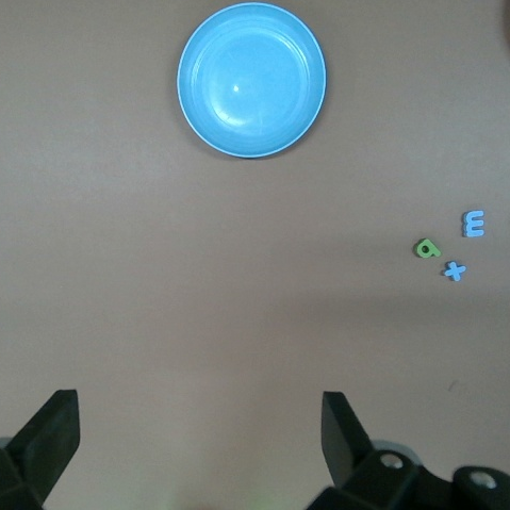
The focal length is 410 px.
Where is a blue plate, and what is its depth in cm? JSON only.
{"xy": [251, 80], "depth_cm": 57.1}
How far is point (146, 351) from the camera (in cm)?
64.4
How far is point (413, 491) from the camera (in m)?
0.097
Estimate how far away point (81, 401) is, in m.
0.663
